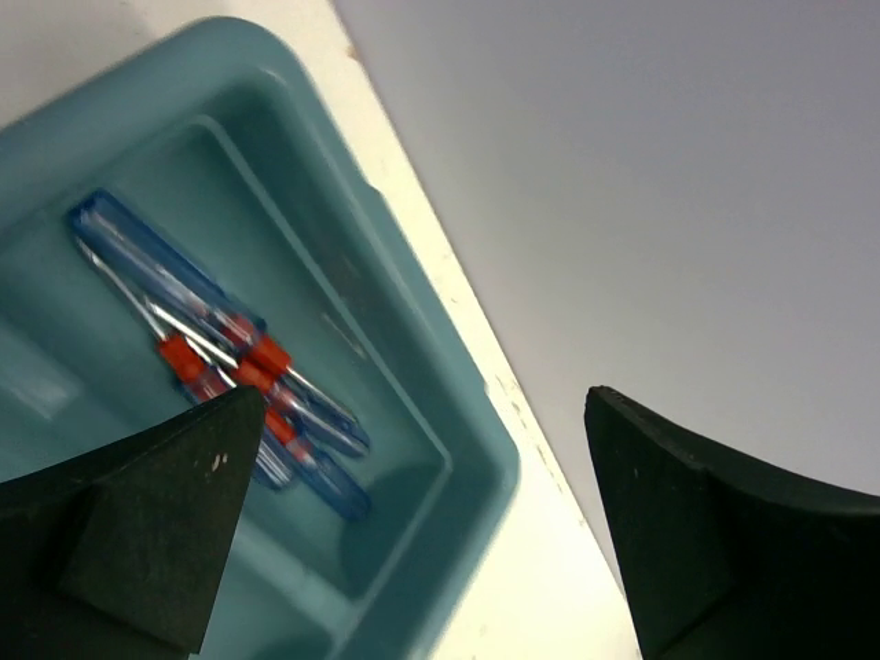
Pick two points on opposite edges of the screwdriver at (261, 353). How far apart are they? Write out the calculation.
Real size ≈ 19.4 cm
Opposite edges: (80, 204), (369, 442)
Size in pixels = √((369 - 80)² + (442 - 204)²) = 374 px
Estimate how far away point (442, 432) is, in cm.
32.4
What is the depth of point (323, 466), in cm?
31.5
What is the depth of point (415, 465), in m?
0.348
